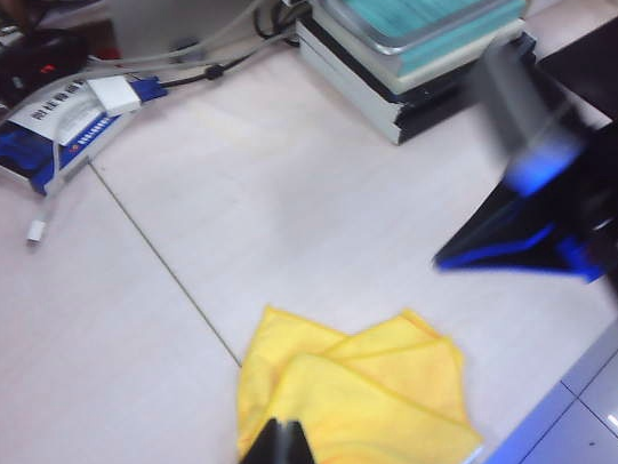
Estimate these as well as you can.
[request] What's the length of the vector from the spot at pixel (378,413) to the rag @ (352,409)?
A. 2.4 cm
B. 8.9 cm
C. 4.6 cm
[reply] A
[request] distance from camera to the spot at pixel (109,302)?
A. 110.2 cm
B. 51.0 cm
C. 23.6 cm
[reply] B
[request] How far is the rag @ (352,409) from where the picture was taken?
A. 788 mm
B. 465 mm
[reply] B
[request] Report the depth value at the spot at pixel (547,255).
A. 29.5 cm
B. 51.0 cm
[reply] A
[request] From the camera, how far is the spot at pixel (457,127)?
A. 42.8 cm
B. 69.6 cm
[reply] B
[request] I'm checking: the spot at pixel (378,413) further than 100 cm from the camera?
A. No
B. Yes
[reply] A
